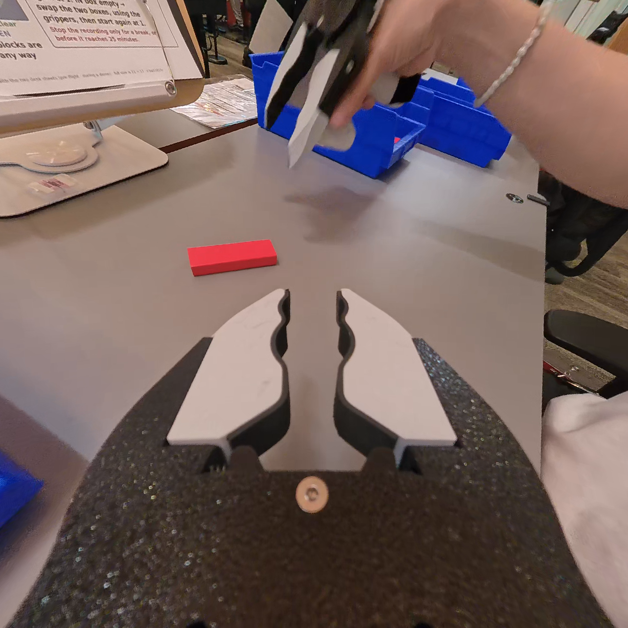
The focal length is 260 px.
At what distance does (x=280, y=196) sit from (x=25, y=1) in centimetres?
27.1

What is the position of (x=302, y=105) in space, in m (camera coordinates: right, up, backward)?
(-0.013, 0.236, -0.298)

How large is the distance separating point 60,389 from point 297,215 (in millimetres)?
313

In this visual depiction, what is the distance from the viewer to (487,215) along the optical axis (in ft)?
1.537

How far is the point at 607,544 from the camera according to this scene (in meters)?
0.191

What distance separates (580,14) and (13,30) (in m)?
7.749

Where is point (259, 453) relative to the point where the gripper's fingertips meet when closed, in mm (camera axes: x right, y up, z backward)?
(-14, -49, 71)

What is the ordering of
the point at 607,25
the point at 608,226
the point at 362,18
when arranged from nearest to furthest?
1. the point at 362,18
2. the point at 608,226
3. the point at 607,25

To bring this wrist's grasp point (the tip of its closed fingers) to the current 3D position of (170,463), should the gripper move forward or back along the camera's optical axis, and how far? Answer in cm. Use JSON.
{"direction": "back", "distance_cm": 8.6}

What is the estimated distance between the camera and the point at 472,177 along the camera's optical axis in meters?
0.561

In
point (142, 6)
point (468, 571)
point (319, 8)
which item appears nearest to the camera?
point (468, 571)

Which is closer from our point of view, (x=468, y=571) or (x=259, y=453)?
(x=468, y=571)

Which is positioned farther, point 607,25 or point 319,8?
point 607,25

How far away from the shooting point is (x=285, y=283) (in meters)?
0.293

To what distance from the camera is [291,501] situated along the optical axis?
0.048 meters

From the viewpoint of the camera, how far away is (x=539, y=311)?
0.335 metres

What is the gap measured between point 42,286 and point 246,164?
12.72 inches

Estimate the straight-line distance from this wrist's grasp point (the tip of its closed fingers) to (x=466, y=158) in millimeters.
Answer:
738

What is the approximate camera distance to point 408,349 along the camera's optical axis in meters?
0.088

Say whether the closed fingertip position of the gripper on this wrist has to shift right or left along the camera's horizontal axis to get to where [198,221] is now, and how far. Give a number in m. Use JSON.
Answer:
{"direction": "left", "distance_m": 0.145}

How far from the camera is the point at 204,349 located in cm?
8.8

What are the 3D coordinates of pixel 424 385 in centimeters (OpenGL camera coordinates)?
(3.1, -2.0, -7.5)

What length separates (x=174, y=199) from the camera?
347 millimetres

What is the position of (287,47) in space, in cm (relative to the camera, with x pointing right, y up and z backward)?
(-2.6, 26.6, -26.3)

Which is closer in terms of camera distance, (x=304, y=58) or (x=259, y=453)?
(x=259, y=453)

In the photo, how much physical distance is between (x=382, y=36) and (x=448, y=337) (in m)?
0.275

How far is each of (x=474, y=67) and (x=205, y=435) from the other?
335 mm
